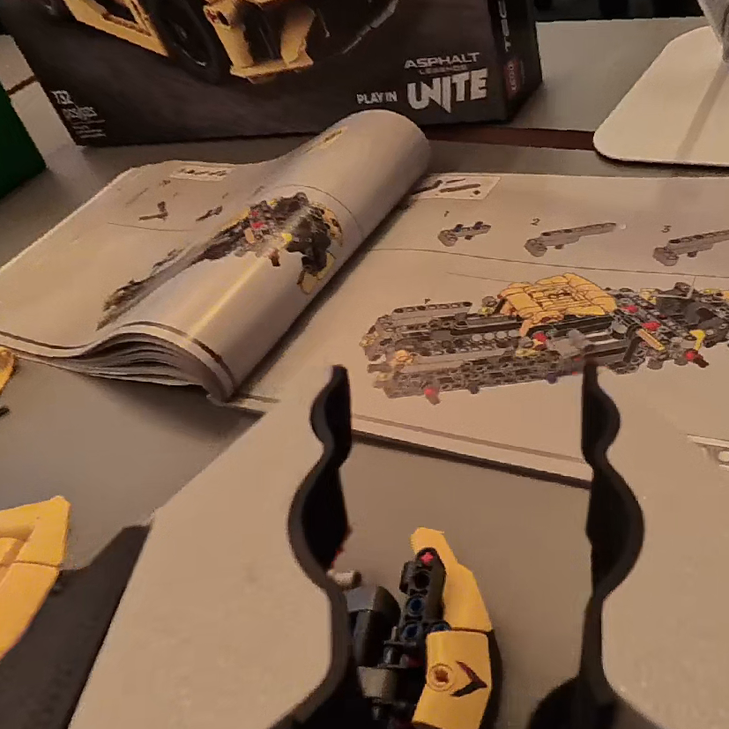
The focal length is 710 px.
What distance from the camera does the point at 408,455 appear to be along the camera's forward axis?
0.269 metres

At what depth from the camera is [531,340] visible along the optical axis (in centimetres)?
29.1

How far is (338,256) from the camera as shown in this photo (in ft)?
1.190

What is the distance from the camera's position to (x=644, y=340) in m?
0.269

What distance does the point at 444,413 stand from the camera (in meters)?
0.276

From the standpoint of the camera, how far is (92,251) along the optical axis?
495 millimetres

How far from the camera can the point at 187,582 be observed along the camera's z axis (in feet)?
0.282

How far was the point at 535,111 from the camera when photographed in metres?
0.453
